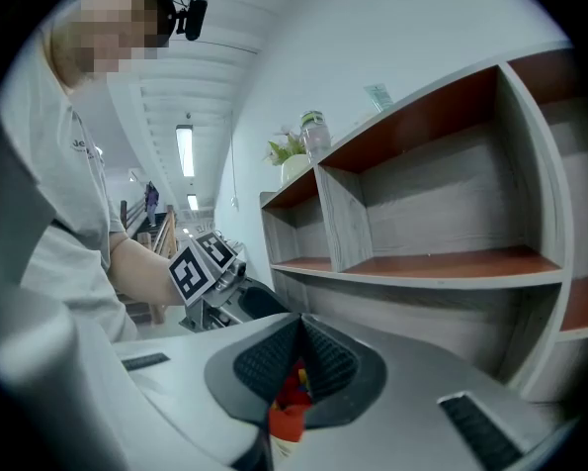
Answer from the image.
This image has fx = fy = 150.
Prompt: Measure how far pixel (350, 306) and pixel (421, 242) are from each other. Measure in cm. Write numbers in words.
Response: Twenty-six centimetres.

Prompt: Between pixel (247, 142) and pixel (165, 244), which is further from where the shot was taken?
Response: Pixel (165, 244).

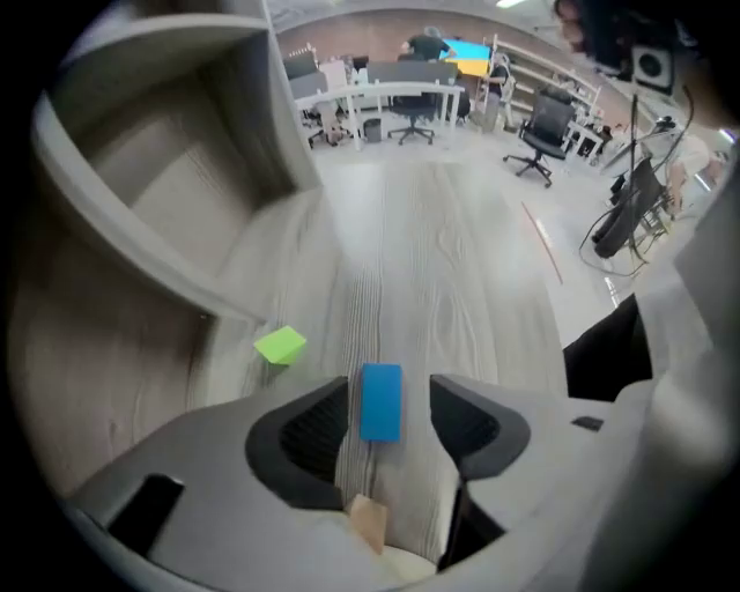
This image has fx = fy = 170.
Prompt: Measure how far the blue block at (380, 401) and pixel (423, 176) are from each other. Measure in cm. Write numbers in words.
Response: Thirty-three centimetres.

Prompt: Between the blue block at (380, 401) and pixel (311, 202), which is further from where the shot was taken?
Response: Pixel (311, 202).

